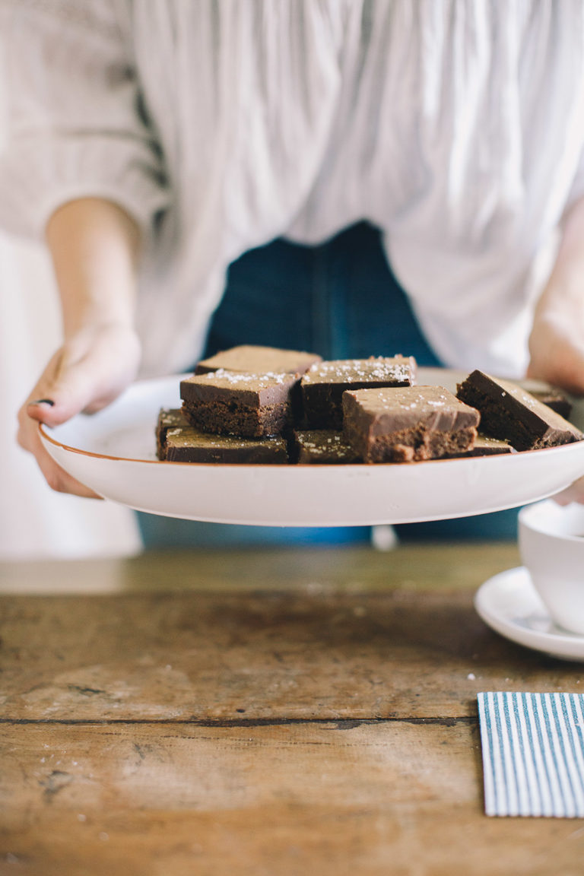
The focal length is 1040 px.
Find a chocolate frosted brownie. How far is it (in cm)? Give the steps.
Pixel: (407, 423)
Endpoints: (344, 421), (477, 425)
Size in pixels = sqrt((477 - 344)**2 + (425 - 421)**2) = 133 px
Actual size ~ 6.3 cm
Distance = focal length * actual size / size in pixels = 1040 * 6.3 / 133 = 49.3 cm
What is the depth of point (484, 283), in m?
0.717
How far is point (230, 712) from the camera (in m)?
0.506
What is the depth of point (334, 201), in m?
0.703
